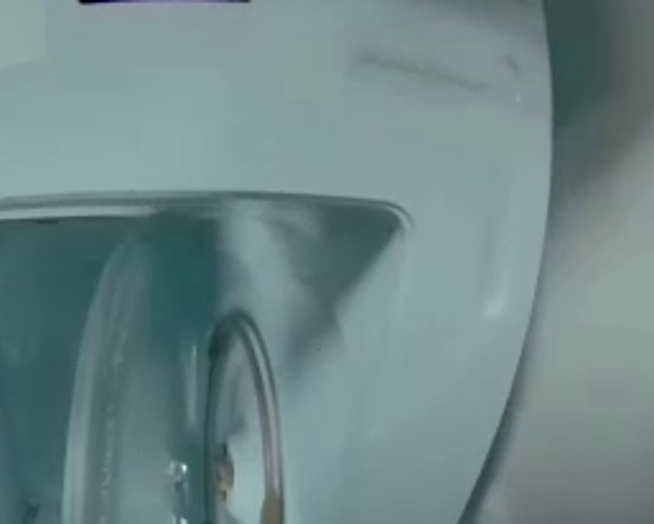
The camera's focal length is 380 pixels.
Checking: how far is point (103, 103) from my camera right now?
4.6 centimeters
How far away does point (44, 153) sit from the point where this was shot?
4.4 centimeters
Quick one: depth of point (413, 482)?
7.7 centimeters
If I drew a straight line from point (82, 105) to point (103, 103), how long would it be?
0.3 centimeters
